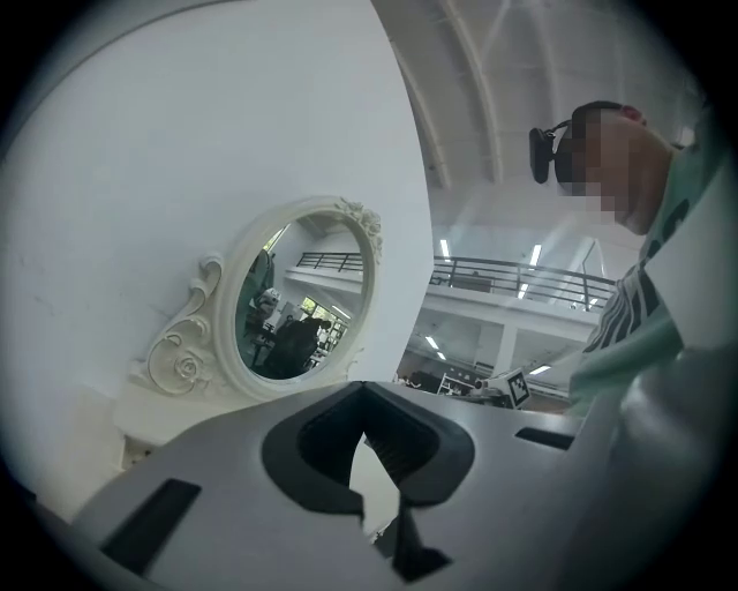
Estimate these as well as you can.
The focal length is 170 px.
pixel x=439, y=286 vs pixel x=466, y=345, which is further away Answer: Pixel x=466, y=345.
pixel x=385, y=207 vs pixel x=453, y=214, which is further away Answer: Pixel x=453, y=214.
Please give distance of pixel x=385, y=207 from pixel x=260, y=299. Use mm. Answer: 609mm.
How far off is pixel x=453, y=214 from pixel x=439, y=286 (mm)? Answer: 2560mm.
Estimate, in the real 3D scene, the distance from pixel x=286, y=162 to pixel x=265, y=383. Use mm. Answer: 594mm.
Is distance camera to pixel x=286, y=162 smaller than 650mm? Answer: Yes.
